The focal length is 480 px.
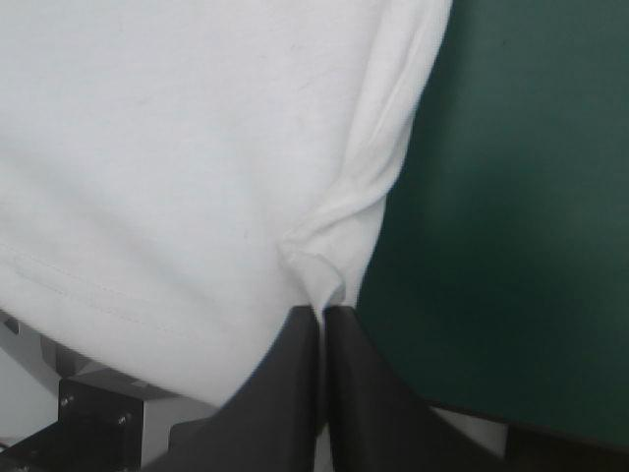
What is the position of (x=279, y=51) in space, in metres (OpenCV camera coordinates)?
(-0.014, -0.067, 0.202)

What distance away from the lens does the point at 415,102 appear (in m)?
0.171

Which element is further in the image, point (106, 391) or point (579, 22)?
point (106, 391)

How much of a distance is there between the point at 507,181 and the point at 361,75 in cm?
6.9

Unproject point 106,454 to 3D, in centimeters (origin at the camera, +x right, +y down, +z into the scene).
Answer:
(-10.6, 12.4, 25.2)

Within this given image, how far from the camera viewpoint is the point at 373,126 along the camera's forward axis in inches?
6.90

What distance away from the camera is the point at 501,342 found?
0.617 feet

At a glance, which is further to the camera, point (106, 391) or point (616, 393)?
point (106, 391)

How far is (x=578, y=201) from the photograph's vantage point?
0.584 feet

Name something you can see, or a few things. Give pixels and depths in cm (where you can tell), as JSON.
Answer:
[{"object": "stitched hem", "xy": [89, 296]}, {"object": "T-shirt", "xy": [178, 147], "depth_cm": 21.1}, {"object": "teal-green cover", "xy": [521, 197], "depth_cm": 18.4}]

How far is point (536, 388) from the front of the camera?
18.5cm

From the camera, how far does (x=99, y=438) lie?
0.832 feet

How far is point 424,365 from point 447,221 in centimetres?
5.9

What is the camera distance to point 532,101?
0.597 ft

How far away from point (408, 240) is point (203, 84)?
110 mm

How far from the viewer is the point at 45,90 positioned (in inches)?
8.87

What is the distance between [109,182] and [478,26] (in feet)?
0.541
